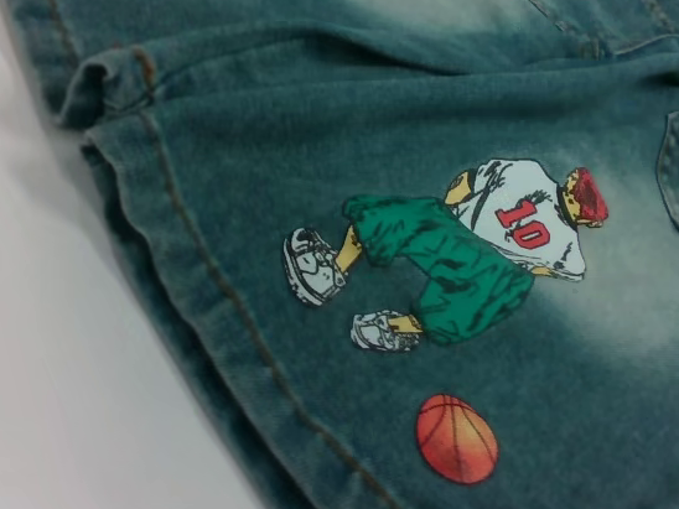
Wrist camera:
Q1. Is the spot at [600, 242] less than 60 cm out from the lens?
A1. Yes.

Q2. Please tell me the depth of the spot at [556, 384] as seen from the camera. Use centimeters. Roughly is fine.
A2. 25 cm.

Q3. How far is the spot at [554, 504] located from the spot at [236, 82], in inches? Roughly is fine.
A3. 6 in.

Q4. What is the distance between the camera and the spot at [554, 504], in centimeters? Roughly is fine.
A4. 23 cm.

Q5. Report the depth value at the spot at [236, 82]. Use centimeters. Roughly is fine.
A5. 25 cm.

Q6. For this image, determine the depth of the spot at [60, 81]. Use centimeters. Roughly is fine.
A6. 23 cm.

